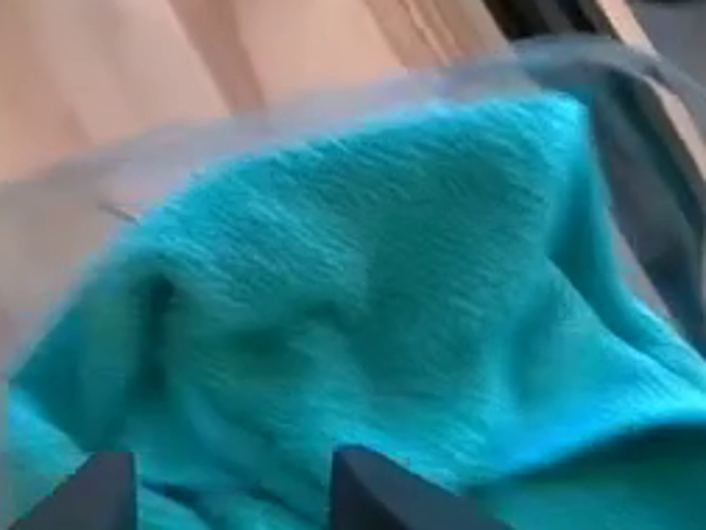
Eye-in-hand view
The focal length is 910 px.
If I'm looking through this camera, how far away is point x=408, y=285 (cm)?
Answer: 19cm
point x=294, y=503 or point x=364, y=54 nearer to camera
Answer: Point x=294, y=503
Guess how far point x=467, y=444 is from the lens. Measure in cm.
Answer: 19cm
